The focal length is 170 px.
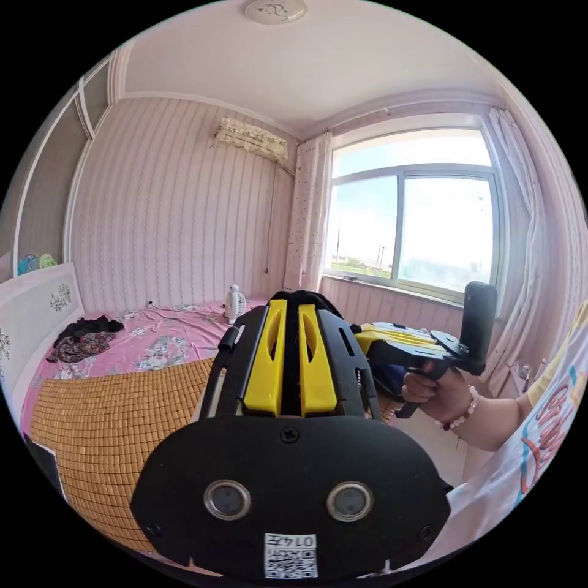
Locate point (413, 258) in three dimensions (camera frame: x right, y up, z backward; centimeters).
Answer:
(108.8, 37.7, -134.6)

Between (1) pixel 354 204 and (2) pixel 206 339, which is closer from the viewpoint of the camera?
(2) pixel 206 339

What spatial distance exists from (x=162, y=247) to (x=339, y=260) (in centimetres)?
191.5

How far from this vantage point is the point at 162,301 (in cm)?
145.9

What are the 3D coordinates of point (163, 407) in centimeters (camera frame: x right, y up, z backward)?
(-49.5, -40.2, -45.7)

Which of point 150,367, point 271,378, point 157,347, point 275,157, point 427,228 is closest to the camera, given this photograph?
point 271,378

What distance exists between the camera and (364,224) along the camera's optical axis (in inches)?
65.62

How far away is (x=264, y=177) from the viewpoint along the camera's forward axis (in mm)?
1786

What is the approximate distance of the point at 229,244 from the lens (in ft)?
5.87

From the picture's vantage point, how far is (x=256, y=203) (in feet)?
6.06

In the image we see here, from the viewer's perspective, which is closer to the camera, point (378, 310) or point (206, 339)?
point (206, 339)

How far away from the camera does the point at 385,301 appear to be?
145.0 centimetres

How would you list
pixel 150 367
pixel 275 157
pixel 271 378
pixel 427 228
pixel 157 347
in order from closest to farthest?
pixel 271 378, pixel 150 367, pixel 157 347, pixel 427 228, pixel 275 157

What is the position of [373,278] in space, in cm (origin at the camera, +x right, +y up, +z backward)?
(79.9, 21.8, -164.8)

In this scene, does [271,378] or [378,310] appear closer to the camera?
[271,378]

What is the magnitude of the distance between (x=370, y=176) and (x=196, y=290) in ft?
7.47

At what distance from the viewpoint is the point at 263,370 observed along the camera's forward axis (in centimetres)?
7.3

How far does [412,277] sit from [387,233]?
0.49m

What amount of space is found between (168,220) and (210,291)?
0.88 meters

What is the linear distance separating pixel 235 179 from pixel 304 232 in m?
1.01

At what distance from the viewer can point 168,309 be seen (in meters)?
1.40

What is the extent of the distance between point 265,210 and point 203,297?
1264 mm

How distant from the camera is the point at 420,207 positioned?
47.69 inches
